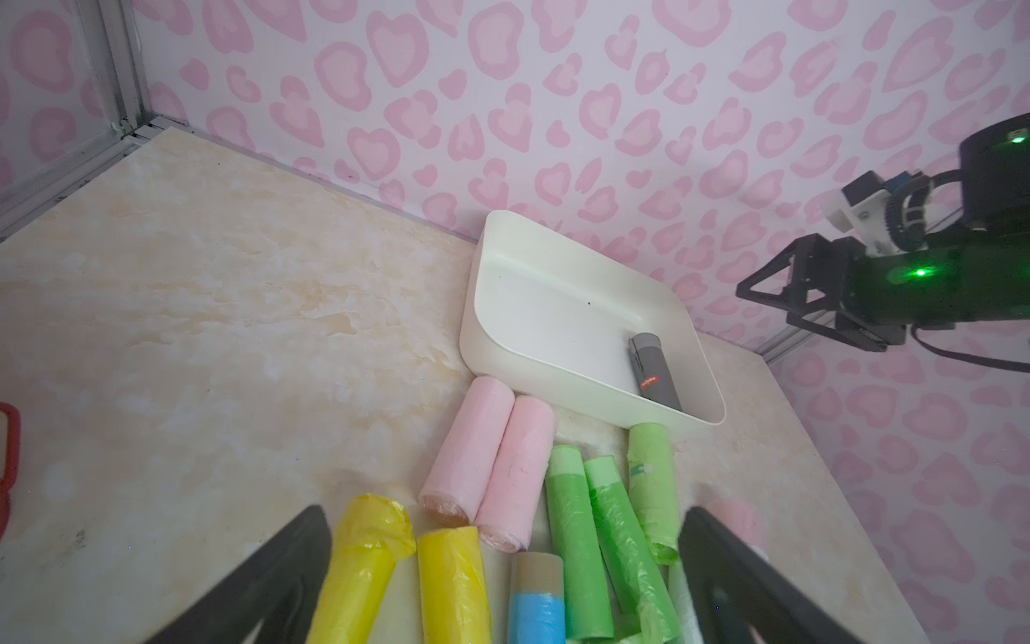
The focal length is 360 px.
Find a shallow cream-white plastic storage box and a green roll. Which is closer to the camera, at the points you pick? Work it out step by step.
Shallow cream-white plastic storage box: pixel (556, 305), depth ≈ 56.7 cm
Green roll: pixel (574, 535), depth ≈ 31.8 cm
Compare the depths: 31.8 < 56.7
Answer: green roll
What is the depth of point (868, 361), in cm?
67.6
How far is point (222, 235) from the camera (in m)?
0.391
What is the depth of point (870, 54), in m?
0.455
